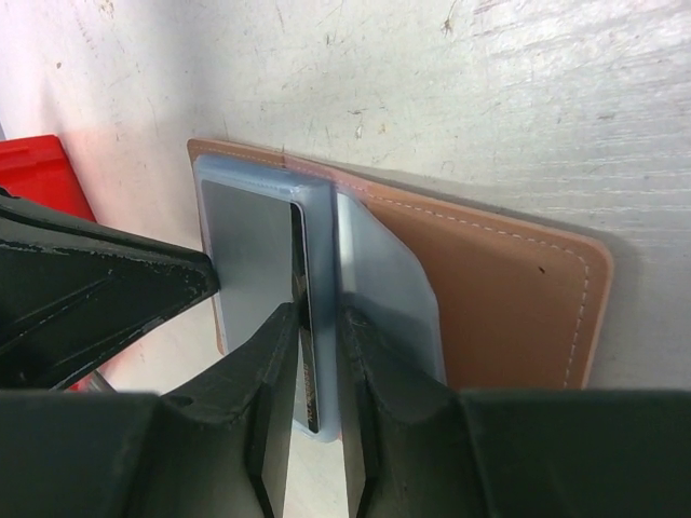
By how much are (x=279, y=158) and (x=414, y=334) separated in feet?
0.236

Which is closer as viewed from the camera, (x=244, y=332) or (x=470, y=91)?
(x=470, y=91)

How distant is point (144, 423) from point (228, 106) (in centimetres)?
15.3

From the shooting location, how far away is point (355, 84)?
12.0 centimetres

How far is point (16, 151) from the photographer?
352mm

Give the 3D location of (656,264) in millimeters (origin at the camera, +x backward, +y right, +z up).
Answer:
(-82, 54, -1)

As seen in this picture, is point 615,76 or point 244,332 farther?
point 244,332

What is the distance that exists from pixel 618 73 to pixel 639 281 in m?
0.036

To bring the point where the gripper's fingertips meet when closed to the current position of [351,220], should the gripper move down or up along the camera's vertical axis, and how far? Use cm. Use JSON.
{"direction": "up", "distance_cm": 2.9}

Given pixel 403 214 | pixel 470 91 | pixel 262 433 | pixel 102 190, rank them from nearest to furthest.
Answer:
1. pixel 262 433
2. pixel 470 91
3. pixel 403 214
4. pixel 102 190

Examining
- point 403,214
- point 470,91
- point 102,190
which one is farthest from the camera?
point 102,190

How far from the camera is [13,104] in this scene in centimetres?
49.2

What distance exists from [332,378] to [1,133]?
71.0 cm

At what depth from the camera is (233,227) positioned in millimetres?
169

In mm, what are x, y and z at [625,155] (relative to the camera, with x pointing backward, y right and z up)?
(-81, 47, 17)

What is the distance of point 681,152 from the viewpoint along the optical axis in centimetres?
7.5

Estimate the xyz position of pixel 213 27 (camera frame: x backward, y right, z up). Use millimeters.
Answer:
(-160, -46, 81)

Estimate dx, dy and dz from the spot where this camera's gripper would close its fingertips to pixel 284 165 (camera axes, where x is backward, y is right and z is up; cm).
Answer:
(-0.5, -1.1, 4.9)

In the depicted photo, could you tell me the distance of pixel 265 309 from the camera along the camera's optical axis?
6.77 inches

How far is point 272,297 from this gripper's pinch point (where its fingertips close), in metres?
0.023

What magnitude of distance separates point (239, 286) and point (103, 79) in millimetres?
168

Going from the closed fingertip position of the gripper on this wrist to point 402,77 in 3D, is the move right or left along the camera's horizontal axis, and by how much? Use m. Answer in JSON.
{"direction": "right", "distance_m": 0.022}

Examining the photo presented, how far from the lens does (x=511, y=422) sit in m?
0.033

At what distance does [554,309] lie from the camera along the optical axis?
98mm

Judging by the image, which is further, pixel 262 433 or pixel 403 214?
pixel 403 214

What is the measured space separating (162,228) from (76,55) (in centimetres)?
12.9

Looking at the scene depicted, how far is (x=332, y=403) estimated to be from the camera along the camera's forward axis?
16.4cm
